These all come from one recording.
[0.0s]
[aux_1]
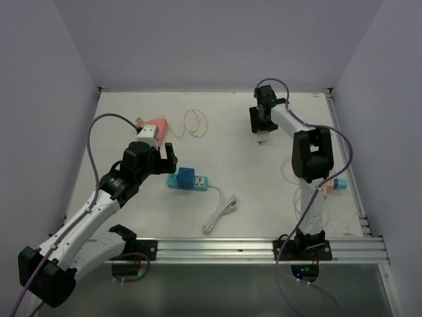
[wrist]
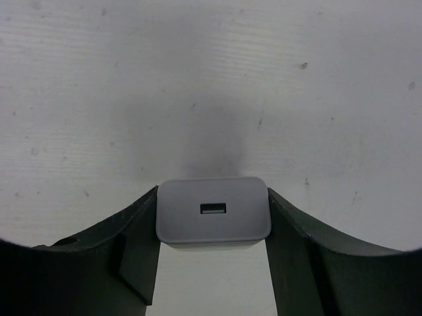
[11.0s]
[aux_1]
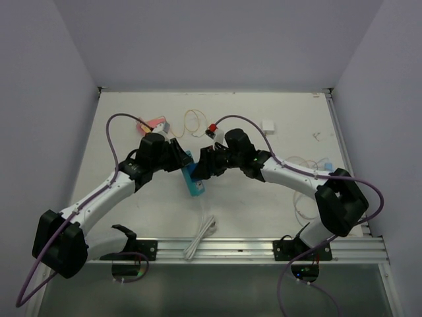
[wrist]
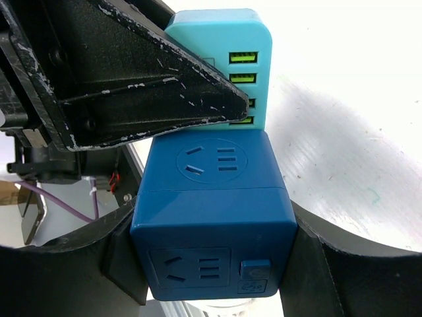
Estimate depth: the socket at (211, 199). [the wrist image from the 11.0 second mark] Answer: Approximately 3.8 in.
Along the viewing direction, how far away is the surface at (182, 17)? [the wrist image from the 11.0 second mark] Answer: 4.3 in, roughly.
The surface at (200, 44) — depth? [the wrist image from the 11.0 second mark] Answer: That's 4.3 in.
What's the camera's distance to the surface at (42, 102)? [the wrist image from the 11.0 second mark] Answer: Roughly 3.9 in from the viewpoint.
